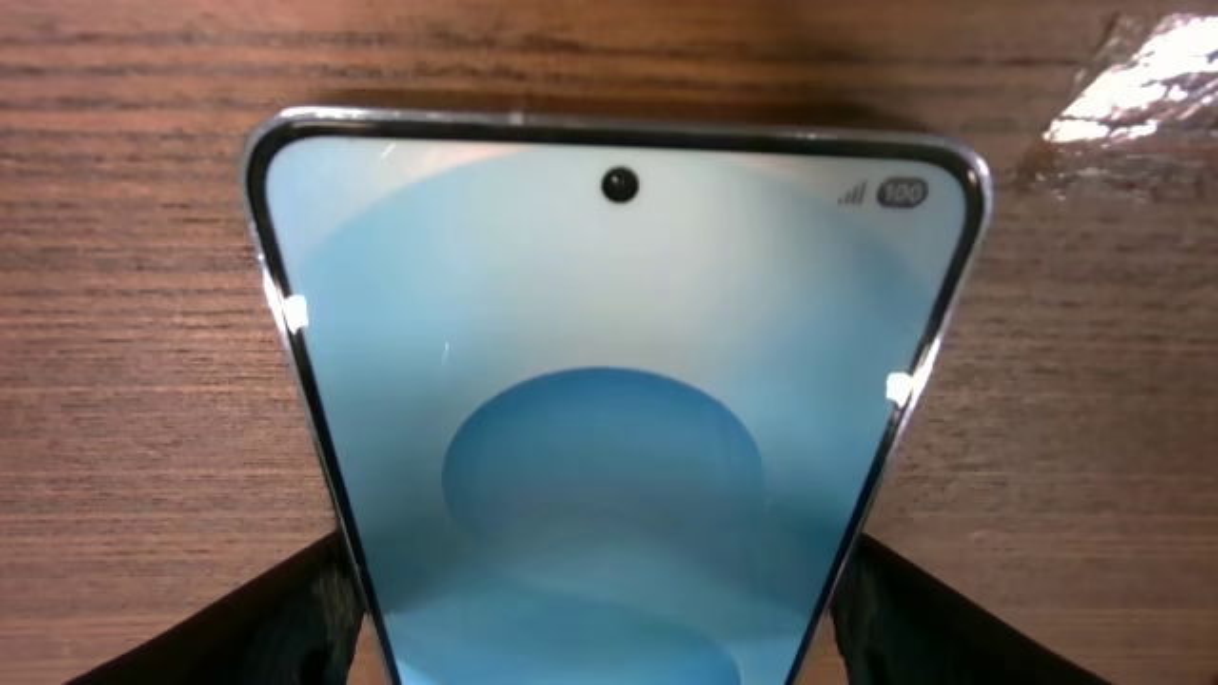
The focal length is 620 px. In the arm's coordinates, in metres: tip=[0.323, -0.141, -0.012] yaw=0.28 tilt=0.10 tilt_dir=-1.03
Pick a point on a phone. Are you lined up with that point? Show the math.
Phone: at (611, 313)
Where the gripper would land: (603, 562)
Offset right in the image ≈ 0.000 m
Offset up in the image ≈ 0.048 m
Image right, in the arm's axes = (cos(yaw), sin(yaw)) = (cos(0.28), sin(0.28)) = (0.961, 0.276)
Image up, in the arm's axes = (-sin(yaw), cos(yaw)) = (-0.276, 0.961)
Move = offset right × image right + offset up × image up = 0.000 × (0.961, 0.276) + 0.048 × (-0.276, 0.961) = (-0.013, 0.046) m
Goal = tip + move = (0.323, -0.141) + (-0.013, 0.046) = (0.310, -0.095) m
Length of the move = √((-0.013)² + 0.046²) = 0.048 m
Lined up (within 0.02 m)? 0.048 ≥ 0.02, so no
